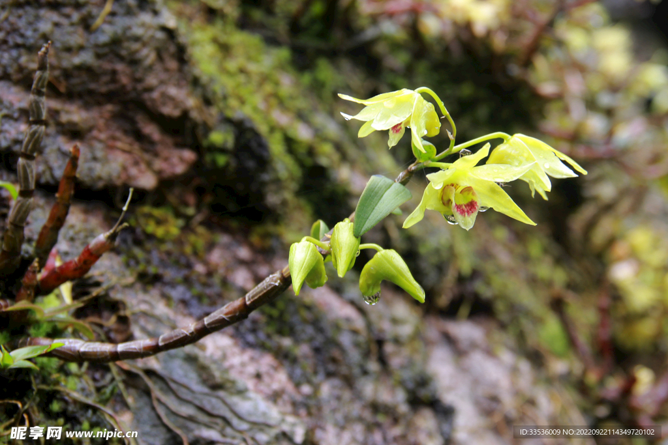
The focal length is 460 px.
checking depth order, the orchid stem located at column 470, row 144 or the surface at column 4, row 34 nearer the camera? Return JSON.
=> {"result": "orchid stem located at column 470, row 144"}
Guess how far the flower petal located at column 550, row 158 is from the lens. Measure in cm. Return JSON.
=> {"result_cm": 11}
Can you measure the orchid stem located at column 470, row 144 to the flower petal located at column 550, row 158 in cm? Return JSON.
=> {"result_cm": 2}
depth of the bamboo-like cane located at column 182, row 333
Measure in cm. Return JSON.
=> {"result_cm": 11}
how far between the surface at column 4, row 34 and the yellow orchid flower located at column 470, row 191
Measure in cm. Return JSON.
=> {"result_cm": 16}
